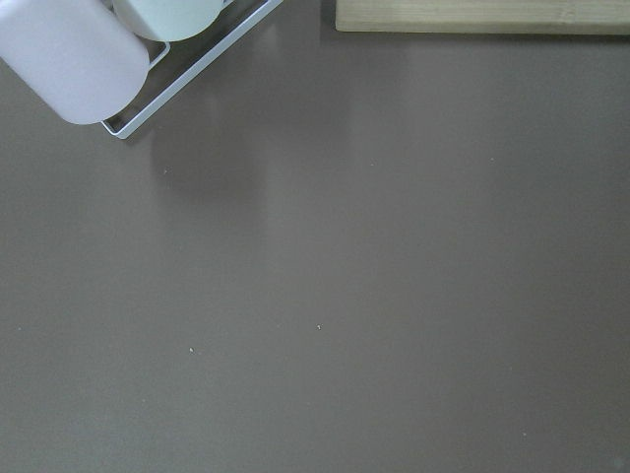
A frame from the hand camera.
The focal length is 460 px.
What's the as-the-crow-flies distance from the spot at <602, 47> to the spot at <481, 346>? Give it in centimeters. I'd say 27.1 cm.
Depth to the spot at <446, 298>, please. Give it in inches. The camera is 15.1 in from the spot at <446, 298>.
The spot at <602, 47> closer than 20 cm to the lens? nope
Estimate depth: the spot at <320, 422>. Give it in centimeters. Roughly 38.4 cm.
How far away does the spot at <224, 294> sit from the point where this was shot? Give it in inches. Somewhere near 15.4 in.
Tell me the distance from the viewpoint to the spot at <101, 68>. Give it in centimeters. Looks like 27.9 cm.
